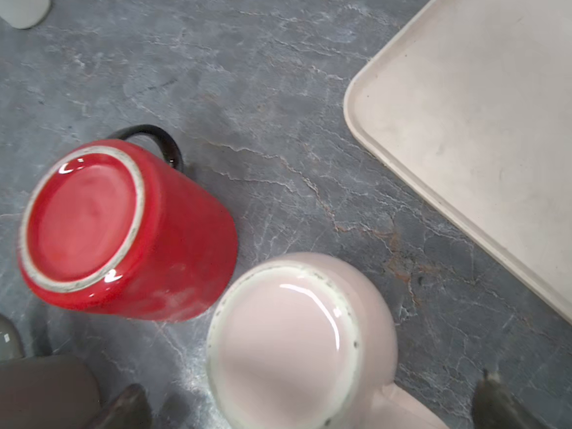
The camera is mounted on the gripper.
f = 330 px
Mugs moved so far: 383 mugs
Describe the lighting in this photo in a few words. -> Fairly even, with some glossy reflections
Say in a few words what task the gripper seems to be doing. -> Picking up or placing mugs
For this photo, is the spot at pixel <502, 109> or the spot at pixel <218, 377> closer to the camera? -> spot at pixel <218, 377>
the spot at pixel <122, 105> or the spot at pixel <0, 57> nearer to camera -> spot at pixel <122, 105>
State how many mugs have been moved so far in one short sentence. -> So far, 383 mugs have been moved.
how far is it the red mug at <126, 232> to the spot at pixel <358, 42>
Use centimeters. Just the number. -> 21.3
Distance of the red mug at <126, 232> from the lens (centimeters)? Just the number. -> 15.9
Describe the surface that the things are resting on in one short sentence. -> They are on a dark grey surface with a veined, stone-like pattern.
